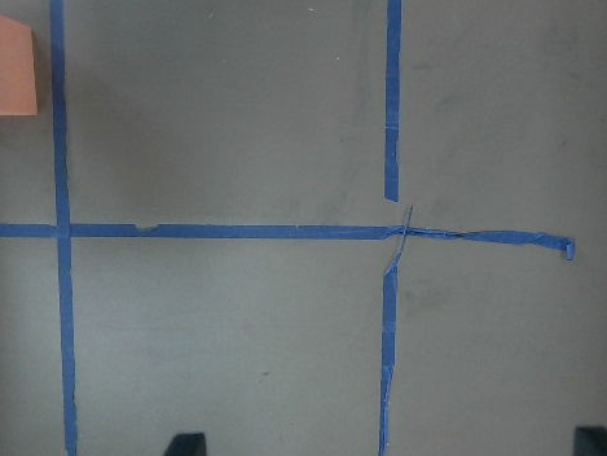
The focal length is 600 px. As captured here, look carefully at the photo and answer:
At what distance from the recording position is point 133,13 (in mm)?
438

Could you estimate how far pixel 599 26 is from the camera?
41.3cm

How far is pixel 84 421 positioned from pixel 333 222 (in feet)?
0.815

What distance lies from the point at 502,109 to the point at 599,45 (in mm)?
81

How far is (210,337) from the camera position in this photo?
462 millimetres

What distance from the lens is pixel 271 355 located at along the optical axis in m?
0.460

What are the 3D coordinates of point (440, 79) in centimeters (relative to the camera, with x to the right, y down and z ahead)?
(9.8, -10.6, 42.6)

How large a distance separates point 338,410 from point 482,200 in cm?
19.3

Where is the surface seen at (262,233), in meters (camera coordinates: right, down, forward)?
(-0.031, 0.004, 0.449)

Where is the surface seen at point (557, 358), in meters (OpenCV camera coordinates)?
(0.192, 0.098, 0.443)

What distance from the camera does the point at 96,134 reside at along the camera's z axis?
0.450m

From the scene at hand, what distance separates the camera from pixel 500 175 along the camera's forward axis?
16.96 inches

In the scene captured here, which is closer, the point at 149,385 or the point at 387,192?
the point at 387,192

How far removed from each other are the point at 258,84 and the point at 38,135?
0.547 ft

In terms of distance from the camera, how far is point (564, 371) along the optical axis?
444 mm

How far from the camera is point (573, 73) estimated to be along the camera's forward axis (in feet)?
1.372

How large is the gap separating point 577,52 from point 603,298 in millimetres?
181

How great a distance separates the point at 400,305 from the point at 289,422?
0.126 meters

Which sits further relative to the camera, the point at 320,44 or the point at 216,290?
the point at 216,290

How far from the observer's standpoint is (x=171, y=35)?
0.437 m
